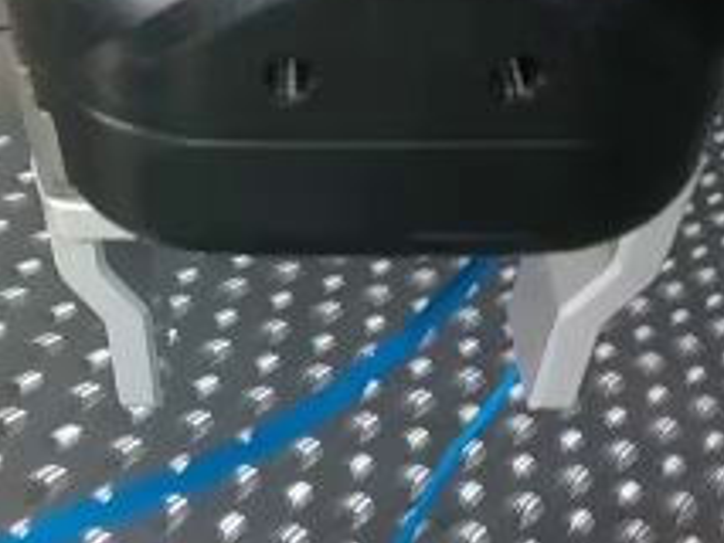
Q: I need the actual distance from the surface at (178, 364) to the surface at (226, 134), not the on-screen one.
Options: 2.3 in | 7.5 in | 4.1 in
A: 7.5 in
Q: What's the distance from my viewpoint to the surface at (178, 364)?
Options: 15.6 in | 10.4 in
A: 10.4 in
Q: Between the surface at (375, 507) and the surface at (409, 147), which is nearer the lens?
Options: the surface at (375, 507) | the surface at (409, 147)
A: the surface at (409, 147)
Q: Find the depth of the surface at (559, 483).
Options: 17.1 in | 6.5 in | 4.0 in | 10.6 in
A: 10.6 in
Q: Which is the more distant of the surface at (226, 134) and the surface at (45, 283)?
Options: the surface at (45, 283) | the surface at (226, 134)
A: the surface at (45, 283)
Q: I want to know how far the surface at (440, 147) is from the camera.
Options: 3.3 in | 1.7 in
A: 3.3 in
